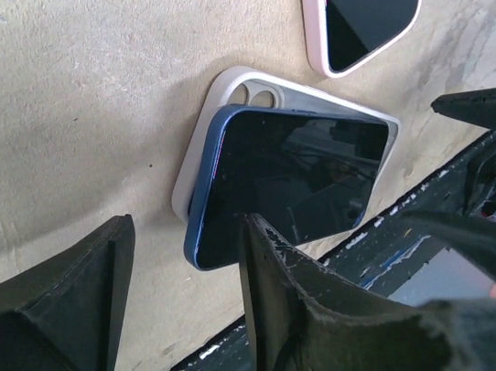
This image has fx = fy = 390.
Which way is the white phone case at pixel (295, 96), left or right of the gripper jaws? I'm going with right.
